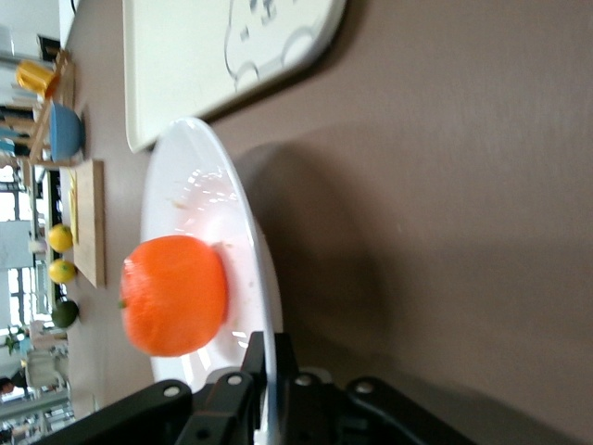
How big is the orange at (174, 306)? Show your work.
True size ≈ 7.0 cm
Edge pixels: (168, 235), (179, 355)
Size in pixels = √((179 - 168)² + (355 - 235)²) = 121 px
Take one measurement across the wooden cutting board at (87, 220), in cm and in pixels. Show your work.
True size ≈ 23.9 cm
Edge pixels: (86, 161), (88, 279)
Size in pixels = √((88 - 86)² + (279 - 161)²) = 118 px
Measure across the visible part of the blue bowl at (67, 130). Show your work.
True size ≈ 11.8 cm
Edge pixels: (66, 107), (66, 158)
Size in pixels = 158 - 107 = 51 px
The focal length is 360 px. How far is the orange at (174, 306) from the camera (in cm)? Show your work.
Distance from the camera = focal length · true size / size in pixels = 360 · 7.0 / 121 = 20.8 cm
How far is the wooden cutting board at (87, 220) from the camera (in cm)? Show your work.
Distance from the camera = focal length · true size / size in pixels = 360 · 23.9 / 118 = 72.9 cm
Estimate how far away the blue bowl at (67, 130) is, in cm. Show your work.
Distance from the camera = focal length · true size / size in pixels = 360 · 11.8 / 51 = 83.3 cm
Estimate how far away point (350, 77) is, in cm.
16.8
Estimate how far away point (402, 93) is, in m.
0.146
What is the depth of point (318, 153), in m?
0.188
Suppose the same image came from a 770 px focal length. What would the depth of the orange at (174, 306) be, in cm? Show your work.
Distance from the camera = focal length · true size / size in pixels = 770 · 7.0 / 121 = 44.5 cm
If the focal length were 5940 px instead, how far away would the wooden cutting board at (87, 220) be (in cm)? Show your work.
Distance from the camera = focal length · true size / size in pixels = 5940 · 23.9 / 118 = 1203.1 cm
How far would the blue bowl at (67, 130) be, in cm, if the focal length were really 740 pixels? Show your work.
Distance from the camera = focal length · true size / size in pixels = 740 · 11.8 / 51 = 171.2 cm
